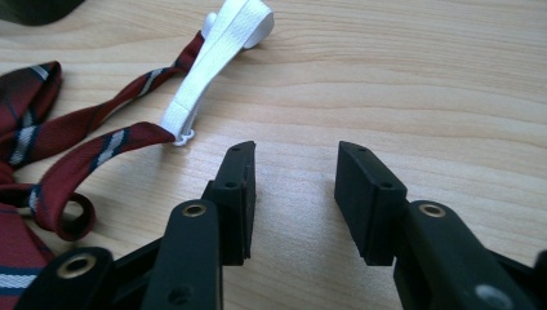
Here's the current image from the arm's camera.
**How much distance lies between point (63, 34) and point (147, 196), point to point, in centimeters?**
12.6

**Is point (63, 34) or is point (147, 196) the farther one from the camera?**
point (63, 34)

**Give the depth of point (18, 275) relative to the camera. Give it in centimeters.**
8.0

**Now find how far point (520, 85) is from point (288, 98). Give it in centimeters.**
11.6

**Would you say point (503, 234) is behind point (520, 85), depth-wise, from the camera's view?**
No

